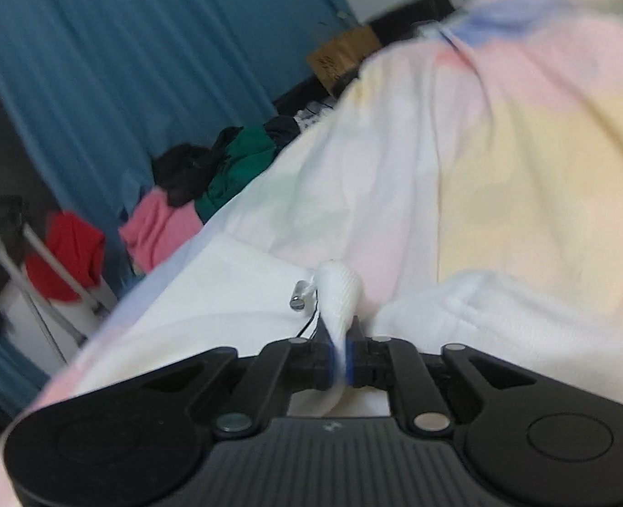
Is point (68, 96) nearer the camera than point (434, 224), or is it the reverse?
Point (434, 224) is nearer the lens.
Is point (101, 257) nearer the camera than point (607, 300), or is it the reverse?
Point (607, 300) is nearer the lens.
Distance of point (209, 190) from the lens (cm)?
I'd say 110.9 cm.
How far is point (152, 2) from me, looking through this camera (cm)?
Close to 118.5 cm.
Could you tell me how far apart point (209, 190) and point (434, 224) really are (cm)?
Best guess: 100.1 cm.
